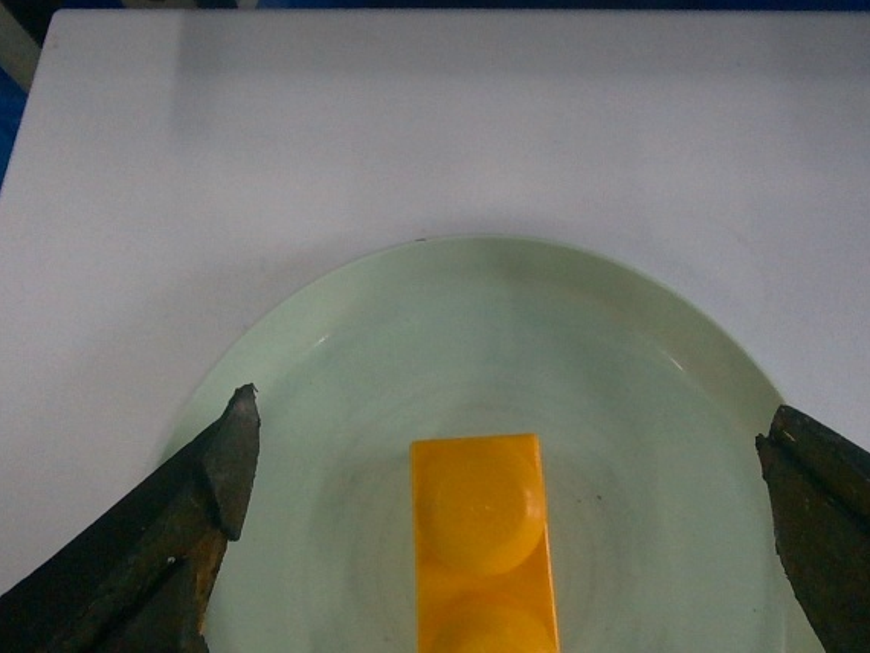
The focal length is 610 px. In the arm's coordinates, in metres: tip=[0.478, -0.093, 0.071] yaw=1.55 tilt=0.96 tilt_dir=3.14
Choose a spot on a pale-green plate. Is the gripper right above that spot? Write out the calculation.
Pale-green plate: at (486, 333)
Spot straight below the gripper: (498, 451)
Offset right in the picture ≈ 0.000 m
Offset up in the picture ≈ 0.045 m
Picture right, in the arm's axes = (cos(yaw), sin(yaw)) = (cos(1.55), sin(1.55)) = (0.021, 1.000)
Picture up, in the arm's axes = (-sin(yaw), cos(yaw)) = (-1.000, 0.021)
Move = offset right × picture right + offset up × picture up = 0.000 × (0.021, 1.000) + 0.045 × (-1.000, 0.021) = (-0.045, 0.001) m
Target = tip + move = (0.478, -0.093) + (-0.045, 0.001) = (0.433, -0.092) m
Length of the move = √((-0.045)² + 0.001²) = 0.045 m
Lined up (within 0.02 m)? 0.045 ≥ 0.02, so no
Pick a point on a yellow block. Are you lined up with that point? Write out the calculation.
Yellow block: at (486, 600)
Spot straight below the gripper: (498, 451)
Offset right in the picture ≈ -0.003 m
Offset up in the picture ≈ -0.027 m
Picture right, in the arm's axes = (cos(yaw), sin(yaw)) = (cos(1.55), sin(1.55)) = (0.021, 1.000)
Picture up, in the arm's axes = (-sin(yaw), cos(yaw)) = (-1.000, 0.021)
Move = offset right × picture right + offset up × picture up = -0.003 × (0.021, 1.000) + (-0.027) × (-1.000, 0.021) = (0.027, -0.004) m
Target = tip + move = (0.478, -0.093) + (0.027, -0.004) = (0.505, -0.097) m
Length of the move = √(0.027² + (-0.004)²) = 0.027 m
Lined up (within 0.02 m)? 0.027 ≥ 0.02, so no
